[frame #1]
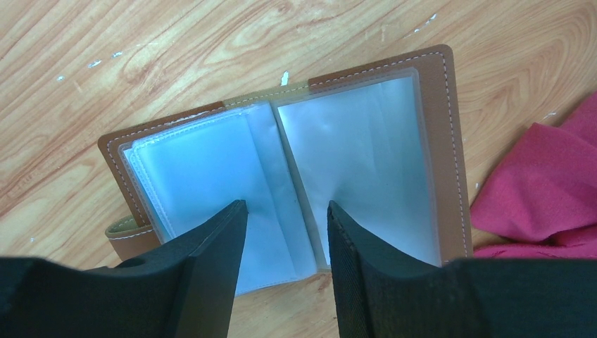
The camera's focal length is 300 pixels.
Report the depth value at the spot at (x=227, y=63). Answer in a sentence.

The distance between the lens and the spot at (x=227, y=63) is 0.138m.

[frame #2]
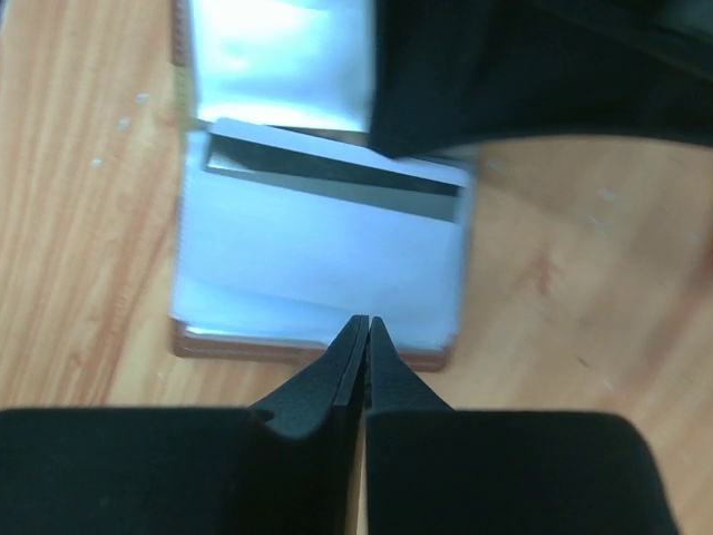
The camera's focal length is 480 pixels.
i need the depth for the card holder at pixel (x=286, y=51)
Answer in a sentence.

Along the camera's viewing axis, the card holder at pixel (x=286, y=51) is 0.154m out.

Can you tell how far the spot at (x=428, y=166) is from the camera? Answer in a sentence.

From where the picture was taken, the spot at (x=428, y=166) is about 0.164m away.

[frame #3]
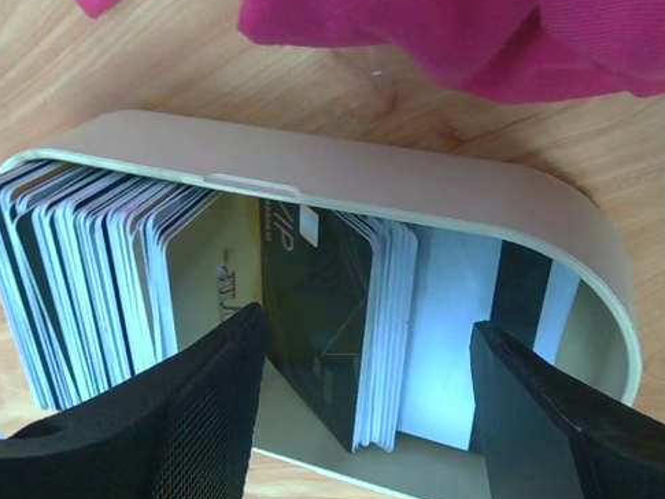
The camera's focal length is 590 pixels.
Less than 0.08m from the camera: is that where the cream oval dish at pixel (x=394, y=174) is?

No.

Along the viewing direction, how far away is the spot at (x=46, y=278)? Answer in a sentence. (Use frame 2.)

Relative to the camera, the spot at (x=46, y=278) sits at a depth of 0.183m.

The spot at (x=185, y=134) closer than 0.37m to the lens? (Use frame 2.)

Yes.

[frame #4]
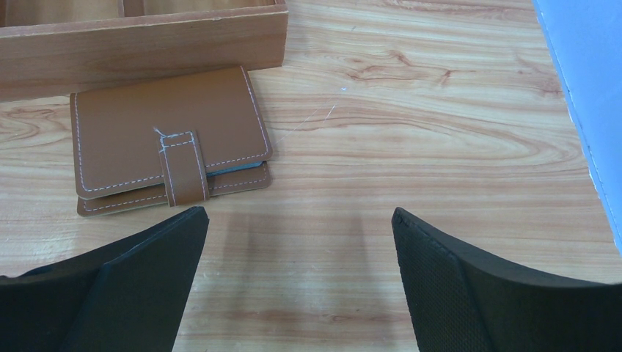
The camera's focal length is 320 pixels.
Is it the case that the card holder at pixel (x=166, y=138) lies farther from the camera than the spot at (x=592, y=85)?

No.

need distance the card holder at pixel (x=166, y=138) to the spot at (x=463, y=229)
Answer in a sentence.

A string stretched from the card holder at pixel (x=166, y=138) to the spot at (x=463, y=229) would measure 0.190m.

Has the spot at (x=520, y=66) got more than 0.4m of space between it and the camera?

No.

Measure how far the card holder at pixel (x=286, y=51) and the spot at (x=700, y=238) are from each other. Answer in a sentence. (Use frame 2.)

The card holder at pixel (x=286, y=51) and the spot at (x=700, y=238) are 0.169m apart.

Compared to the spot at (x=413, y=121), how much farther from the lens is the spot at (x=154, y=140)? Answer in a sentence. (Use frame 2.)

The spot at (x=154, y=140) is more remote from the camera than the spot at (x=413, y=121) by 0.031m.

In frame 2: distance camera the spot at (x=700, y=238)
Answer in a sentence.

From where the picture was taken, the spot at (x=700, y=238) is about 0.178m away.

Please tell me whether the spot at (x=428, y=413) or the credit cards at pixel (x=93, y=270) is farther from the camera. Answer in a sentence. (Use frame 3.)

Between the spot at (x=428, y=413) and the credit cards at pixel (x=93, y=270), the one lying at greater depth is the spot at (x=428, y=413).

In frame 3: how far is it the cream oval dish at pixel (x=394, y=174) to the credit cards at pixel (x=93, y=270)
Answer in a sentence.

distance from the cream oval dish at pixel (x=394, y=174) to the credit cards at pixel (x=93, y=270) is roughly 0.080m

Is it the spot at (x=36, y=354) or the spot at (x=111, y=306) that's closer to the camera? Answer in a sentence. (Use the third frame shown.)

The nearer to the camera, of the spot at (x=36, y=354) and the spot at (x=111, y=306), is the spot at (x=111, y=306).

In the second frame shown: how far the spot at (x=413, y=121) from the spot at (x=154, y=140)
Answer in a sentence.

The actual distance between the spot at (x=413, y=121) and the spot at (x=154, y=140) is close to 0.091m.

